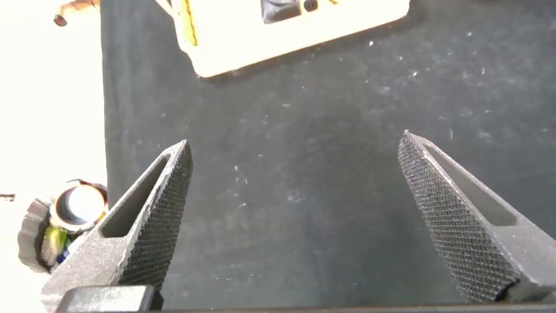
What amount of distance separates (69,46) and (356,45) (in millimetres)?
1714

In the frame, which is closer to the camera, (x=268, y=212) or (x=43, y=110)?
(x=268, y=212)

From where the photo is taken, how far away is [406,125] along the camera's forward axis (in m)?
0.43

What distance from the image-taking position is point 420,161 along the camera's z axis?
0.349ft

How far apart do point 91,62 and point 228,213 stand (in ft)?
5.03

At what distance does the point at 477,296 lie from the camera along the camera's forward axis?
3.09 inches

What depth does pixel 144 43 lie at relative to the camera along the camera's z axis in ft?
1.80

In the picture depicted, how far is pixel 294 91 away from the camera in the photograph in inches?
18.55

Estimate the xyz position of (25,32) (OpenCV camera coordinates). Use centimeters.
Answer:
(-143.8, -71.4, 162.0)

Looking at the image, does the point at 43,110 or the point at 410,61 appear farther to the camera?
the point at 43,110

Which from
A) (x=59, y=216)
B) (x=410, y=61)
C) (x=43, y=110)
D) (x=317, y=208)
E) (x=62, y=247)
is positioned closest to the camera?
(x=317, y=208)

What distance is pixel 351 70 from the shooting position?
0.47 meters

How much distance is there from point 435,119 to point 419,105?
0.03 meters

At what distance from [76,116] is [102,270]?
1630mm

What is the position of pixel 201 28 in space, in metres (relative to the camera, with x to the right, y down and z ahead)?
(-0.135, -0.243, 0.535)

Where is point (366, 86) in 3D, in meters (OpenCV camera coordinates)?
(0.153, -0.112, 0.457)

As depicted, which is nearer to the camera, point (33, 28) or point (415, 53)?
point (415, 53)

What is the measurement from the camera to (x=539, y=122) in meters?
0.40

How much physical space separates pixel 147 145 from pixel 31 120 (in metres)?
1.39

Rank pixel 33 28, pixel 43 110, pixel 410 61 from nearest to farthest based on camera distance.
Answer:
pixel 410 61 < pixel 43 110 < pixel 33 28

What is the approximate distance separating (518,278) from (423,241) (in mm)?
348

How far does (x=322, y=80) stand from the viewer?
471 millimetres

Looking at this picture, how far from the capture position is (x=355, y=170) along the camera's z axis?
1.353 ft
